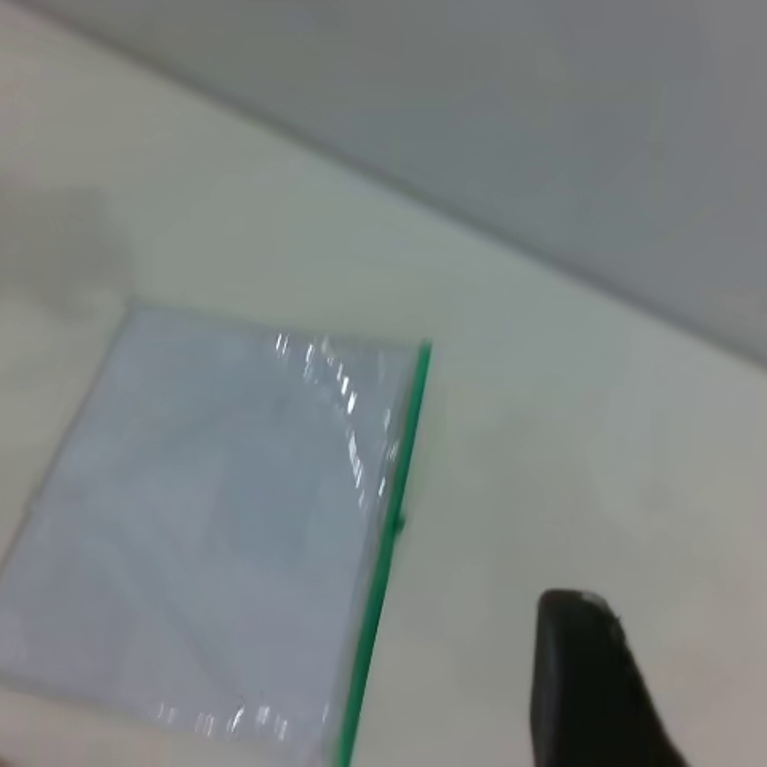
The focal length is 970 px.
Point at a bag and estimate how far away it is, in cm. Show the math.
Pixel: (216, 528)
Opposite edges: (38, 488), (387, 560)
Apparent size = sqrt((387 - 38)^2 + (560 - 488)^2) = 356 px
Actual size: about 23.7 cm
Depth = focal length * actual size / apparent size = 970 * 23.7 / 356 = 64.6 cm
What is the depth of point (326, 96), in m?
0.794
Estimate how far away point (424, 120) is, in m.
0.748
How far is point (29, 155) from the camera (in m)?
0.833
